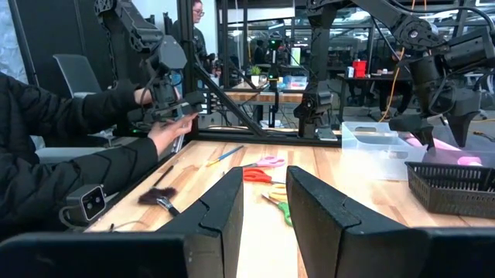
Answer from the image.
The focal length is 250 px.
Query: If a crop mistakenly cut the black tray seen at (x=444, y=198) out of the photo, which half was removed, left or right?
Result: right
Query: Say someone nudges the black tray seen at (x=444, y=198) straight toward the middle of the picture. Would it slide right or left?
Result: left
